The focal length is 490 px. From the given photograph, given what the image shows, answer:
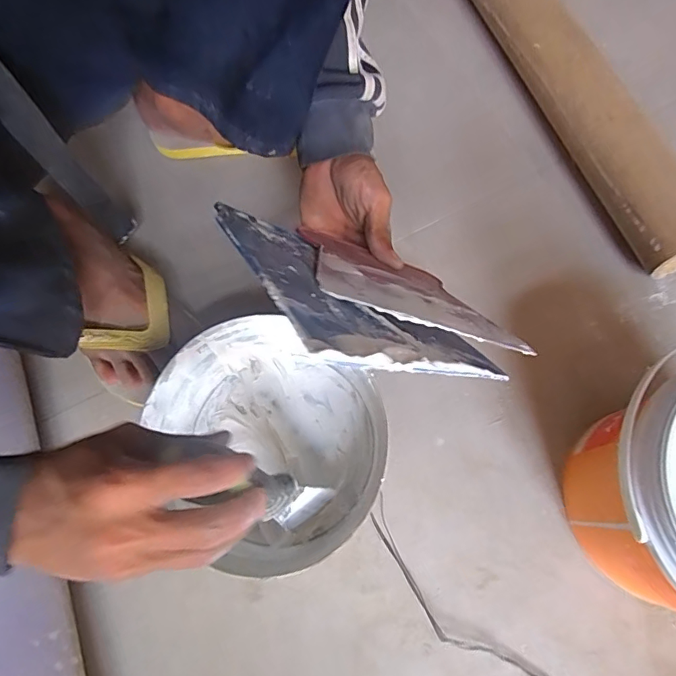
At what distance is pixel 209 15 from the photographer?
27.9cm

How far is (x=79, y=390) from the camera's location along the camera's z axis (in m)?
0.456

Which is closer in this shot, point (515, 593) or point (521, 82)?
point (515, 593)

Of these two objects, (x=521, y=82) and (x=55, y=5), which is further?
(x=521, y=82)

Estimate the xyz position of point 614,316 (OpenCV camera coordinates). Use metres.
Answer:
(0.254, -0.021, 0.444)

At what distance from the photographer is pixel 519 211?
0.478 meters

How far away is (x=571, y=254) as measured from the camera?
46.4cm

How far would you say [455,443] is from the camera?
1.398 feet

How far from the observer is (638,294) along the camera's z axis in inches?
17.90

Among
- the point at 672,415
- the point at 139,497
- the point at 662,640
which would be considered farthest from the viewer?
the point at 662,640

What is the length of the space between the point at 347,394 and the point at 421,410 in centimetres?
6.7

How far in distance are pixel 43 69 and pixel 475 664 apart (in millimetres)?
533

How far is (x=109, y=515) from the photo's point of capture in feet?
0.764

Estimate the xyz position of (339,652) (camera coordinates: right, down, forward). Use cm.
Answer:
(0.1, 24.5, 39.4)

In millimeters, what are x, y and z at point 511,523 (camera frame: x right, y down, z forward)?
(142, 151, 405)

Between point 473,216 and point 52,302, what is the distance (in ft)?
1.236

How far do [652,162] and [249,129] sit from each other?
0.348 meters

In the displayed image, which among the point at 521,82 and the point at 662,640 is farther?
the point at 521,82

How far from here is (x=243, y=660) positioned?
0.397 meters

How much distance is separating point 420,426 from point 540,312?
15.6 cm

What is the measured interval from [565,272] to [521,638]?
31.1cm

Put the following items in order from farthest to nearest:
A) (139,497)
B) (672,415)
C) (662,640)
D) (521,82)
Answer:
(521,82) → (662,640) → (672,415) → (139,497)

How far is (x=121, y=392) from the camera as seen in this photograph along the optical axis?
0.449 metres
